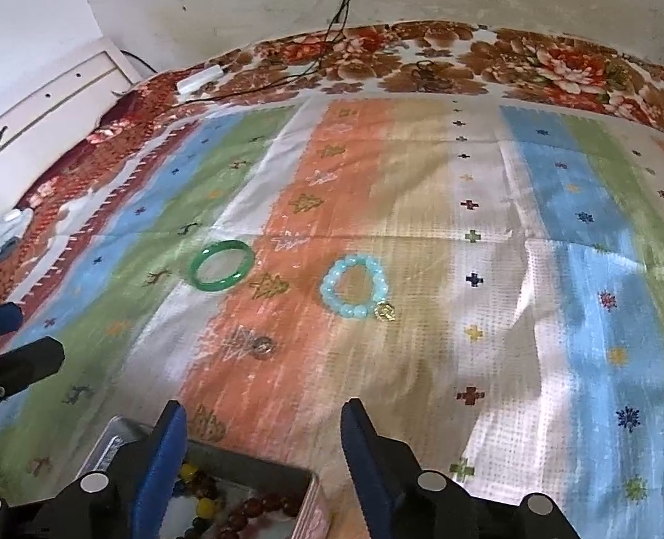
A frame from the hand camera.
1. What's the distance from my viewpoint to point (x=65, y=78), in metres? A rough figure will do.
Roughly 0.87 metres from the viewpoint.
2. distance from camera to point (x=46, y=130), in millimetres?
Maybe 822 millimetres.
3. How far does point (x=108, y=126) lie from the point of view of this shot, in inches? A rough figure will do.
Maybe 35 inches.
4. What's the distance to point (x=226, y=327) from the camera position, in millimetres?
328 millimetres, roughly.
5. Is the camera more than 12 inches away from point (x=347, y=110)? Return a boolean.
True
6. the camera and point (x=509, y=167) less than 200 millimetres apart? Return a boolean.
False
